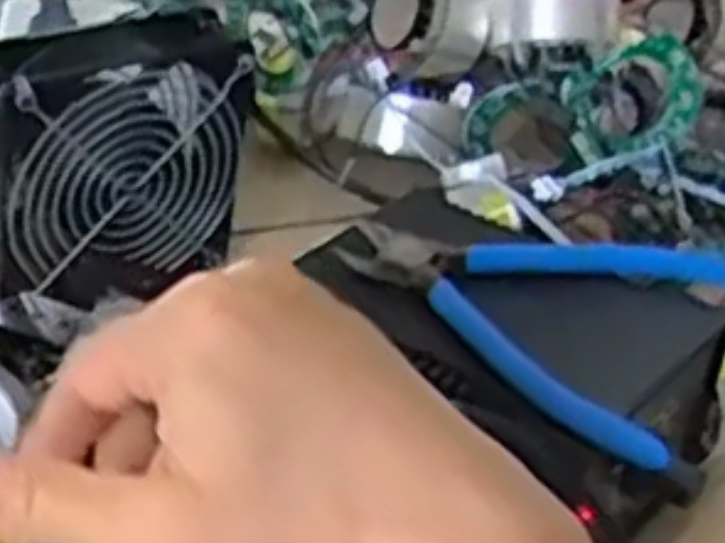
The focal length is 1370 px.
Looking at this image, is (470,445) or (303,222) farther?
(303,222)

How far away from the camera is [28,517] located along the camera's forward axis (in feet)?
1.03

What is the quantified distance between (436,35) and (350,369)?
0.40 m

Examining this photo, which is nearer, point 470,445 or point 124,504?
point 124,504

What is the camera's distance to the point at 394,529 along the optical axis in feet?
1.03

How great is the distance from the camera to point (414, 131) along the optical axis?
0.71 meters

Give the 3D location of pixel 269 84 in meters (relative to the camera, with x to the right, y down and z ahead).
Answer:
(-0.048, -0.095, 0.699)

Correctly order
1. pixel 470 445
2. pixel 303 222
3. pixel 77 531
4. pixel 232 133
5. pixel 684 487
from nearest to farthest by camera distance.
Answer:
pixel 77 531 < pixel 470 445 < pixel 684 487 < pixel 232 133 < pixel 303 222

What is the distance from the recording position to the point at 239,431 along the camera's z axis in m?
0.32

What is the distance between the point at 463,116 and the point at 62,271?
0.803ft

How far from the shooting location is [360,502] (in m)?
0.32

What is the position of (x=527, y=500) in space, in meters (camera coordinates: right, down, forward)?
(0.040, 0.056, 0.342)

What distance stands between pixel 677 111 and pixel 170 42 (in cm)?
24.5

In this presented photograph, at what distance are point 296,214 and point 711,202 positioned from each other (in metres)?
0.20

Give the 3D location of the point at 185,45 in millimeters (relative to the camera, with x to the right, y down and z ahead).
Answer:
(-76, -97, 584)

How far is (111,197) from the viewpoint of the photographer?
580 millimetres

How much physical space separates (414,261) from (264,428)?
0.637 feet

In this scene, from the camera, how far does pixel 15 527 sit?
0.32m

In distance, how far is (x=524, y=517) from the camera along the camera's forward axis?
0.33m

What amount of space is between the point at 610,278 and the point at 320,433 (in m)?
0.23

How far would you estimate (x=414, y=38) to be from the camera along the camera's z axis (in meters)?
0.71

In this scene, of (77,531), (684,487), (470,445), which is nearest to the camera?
(77,531)
